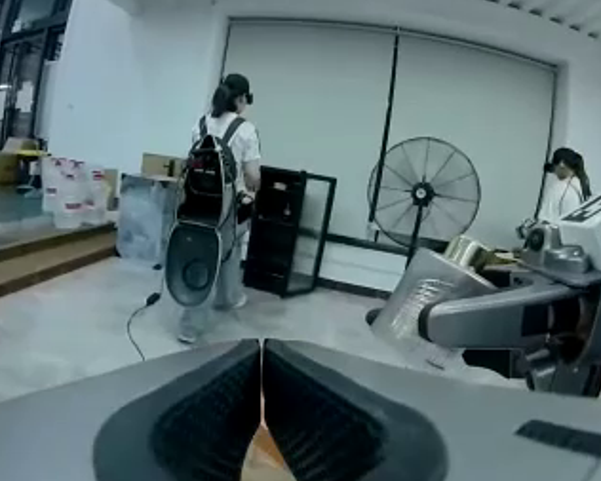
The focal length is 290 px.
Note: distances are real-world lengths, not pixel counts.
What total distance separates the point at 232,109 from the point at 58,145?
301.4cm

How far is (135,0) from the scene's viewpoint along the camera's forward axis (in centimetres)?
220.1

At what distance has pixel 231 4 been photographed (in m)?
2.173

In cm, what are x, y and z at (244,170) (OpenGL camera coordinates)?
(-31.3, 39.5, -155.8)

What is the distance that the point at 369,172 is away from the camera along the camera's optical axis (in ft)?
8.734

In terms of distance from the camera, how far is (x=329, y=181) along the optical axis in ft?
7.745

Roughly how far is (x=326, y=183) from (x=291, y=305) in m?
1.041

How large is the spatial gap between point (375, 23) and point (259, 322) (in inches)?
111.58

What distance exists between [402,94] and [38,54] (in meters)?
5.341

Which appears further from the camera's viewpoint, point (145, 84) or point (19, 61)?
point (19, 61)

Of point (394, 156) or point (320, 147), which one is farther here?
point (320, 147)

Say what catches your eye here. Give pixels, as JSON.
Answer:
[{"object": "held container", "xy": [415, 293]}]

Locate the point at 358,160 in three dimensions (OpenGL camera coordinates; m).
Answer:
(0.561, 0.744, -2.649)

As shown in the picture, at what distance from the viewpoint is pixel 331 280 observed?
2754 mm

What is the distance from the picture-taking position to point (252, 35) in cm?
244.4

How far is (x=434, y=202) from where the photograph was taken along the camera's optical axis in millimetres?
2014

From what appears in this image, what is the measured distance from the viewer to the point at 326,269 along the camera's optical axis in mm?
2734

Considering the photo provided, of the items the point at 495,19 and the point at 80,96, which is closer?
the point at 495,19
